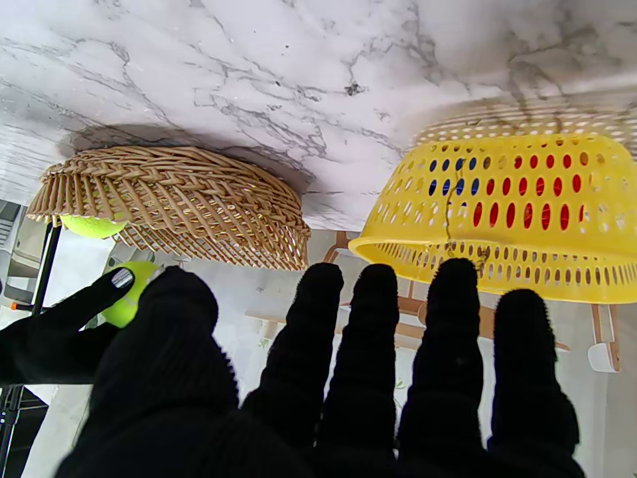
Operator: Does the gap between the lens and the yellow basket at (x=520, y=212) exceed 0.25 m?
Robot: Nope.
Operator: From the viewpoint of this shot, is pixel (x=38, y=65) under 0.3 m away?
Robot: Yep.
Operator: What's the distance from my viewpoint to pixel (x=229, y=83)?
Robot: 0.201 m, roughly.
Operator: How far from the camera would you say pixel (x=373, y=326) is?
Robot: Roughly 0.125 m.
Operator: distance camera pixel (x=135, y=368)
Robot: Estimated at 0.066 m.
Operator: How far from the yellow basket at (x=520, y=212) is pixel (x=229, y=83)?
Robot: About 0.160 m apart.
